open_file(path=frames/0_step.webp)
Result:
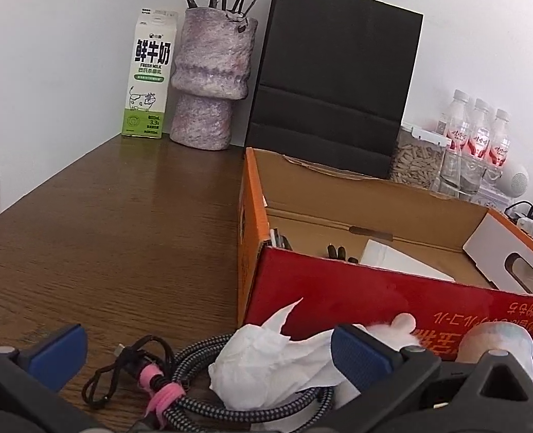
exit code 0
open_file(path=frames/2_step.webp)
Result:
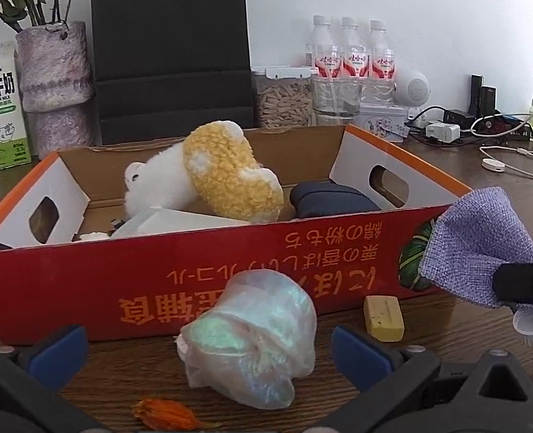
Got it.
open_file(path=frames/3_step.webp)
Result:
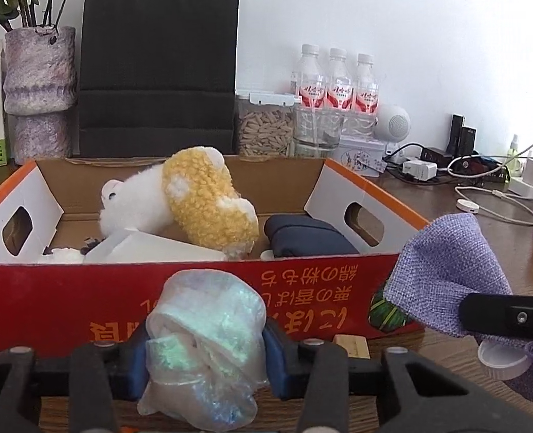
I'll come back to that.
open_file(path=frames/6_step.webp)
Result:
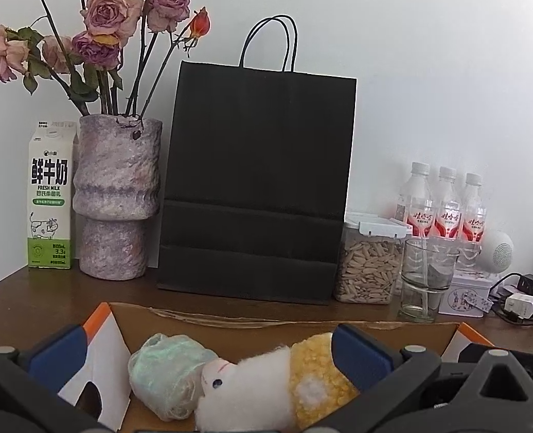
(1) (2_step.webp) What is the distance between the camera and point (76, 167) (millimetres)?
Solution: About 371 millimeters from the camera.
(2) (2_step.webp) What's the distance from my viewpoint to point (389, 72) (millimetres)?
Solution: Approximately 704 millimeters.
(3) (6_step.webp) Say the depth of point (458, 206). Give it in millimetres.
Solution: Approximately 631 millimeters.
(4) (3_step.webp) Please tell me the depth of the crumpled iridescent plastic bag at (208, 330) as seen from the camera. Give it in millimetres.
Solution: Approximately 119 millimeters.
